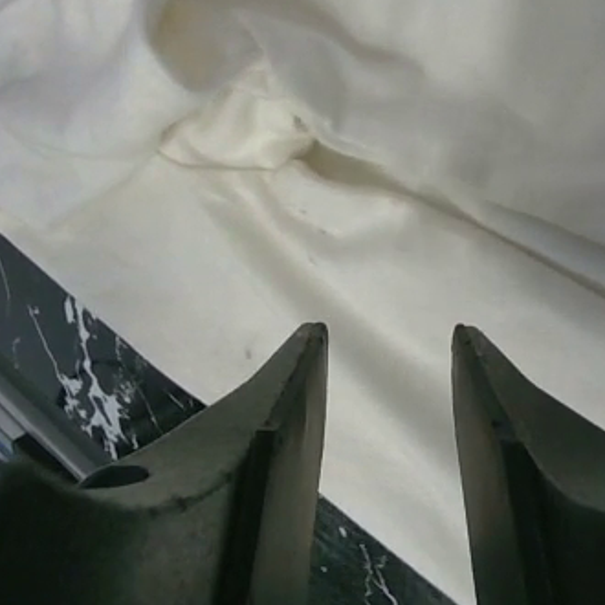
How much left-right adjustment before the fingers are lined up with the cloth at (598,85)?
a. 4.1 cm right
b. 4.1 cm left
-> a
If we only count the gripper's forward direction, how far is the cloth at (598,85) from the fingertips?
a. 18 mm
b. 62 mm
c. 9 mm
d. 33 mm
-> d
